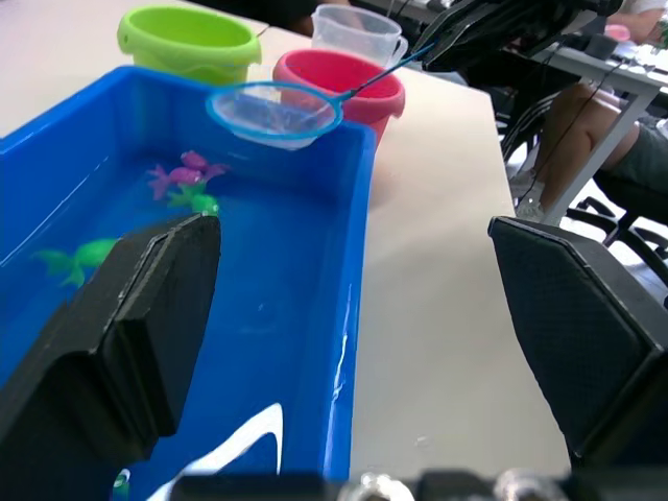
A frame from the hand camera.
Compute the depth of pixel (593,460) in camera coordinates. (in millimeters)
67 millimeters
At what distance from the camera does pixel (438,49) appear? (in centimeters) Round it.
24 centimeters
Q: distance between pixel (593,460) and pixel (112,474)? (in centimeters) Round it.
8 centimeters
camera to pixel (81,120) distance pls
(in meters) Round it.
0.26 meters
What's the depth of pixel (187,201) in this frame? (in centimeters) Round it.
30 centimeters
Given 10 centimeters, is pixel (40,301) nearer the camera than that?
no
